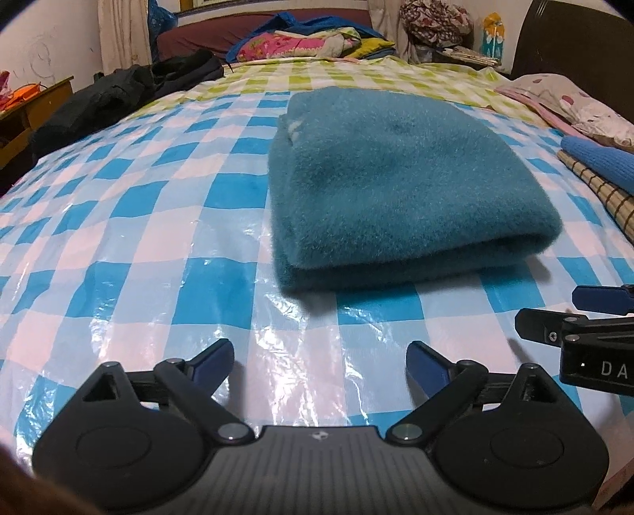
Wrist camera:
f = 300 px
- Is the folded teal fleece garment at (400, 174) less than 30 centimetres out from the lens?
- Yes.
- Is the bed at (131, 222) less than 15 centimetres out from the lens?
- No.
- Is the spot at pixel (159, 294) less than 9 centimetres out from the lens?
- No.
